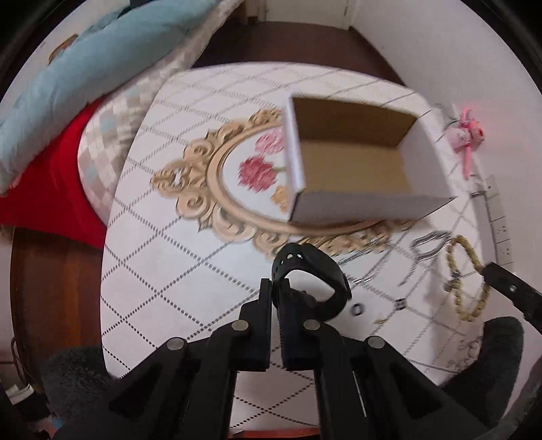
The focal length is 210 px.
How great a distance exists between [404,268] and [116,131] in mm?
479

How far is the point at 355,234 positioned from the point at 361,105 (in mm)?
154

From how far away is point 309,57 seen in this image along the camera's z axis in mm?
989

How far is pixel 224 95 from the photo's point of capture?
281mm

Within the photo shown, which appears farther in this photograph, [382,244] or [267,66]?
[267,66]

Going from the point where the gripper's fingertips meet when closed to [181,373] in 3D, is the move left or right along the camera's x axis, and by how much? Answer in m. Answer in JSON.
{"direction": "left", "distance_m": 0.030}

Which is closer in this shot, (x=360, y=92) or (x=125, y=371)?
(x=125, y=371)

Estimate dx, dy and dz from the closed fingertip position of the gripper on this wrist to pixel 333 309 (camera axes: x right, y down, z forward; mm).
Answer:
(43, 22, 6)

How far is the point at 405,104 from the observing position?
0.296m

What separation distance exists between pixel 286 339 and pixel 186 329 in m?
0.168

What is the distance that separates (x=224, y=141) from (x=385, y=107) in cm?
21.4

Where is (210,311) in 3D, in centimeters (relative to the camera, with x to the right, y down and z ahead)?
(-6.5, 8.5, 19.7)

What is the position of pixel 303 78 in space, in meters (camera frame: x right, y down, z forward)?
(0.055, -0.273, 0.299)

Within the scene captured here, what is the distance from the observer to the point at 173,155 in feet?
0.813

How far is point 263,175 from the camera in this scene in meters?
0.240

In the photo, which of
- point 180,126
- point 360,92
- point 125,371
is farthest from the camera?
point 360,92

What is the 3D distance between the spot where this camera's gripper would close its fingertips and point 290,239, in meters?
0.095

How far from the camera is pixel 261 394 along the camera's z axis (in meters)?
0.172

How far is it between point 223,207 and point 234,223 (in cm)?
2.3

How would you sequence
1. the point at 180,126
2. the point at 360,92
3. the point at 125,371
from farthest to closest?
the point at 360,92, the point at 180,126, the point at 125,371

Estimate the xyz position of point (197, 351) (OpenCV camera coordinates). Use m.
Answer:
(-0.027, 0.044, 0.062)

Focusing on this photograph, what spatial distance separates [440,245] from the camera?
22.1 centimetres

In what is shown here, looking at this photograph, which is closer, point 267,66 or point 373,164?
point 373,164

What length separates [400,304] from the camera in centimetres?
20.1

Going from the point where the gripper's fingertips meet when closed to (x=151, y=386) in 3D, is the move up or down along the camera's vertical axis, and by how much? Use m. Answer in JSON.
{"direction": "down", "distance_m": 0.017}

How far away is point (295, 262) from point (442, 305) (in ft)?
0.806

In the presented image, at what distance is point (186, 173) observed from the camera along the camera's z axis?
240 millimetres
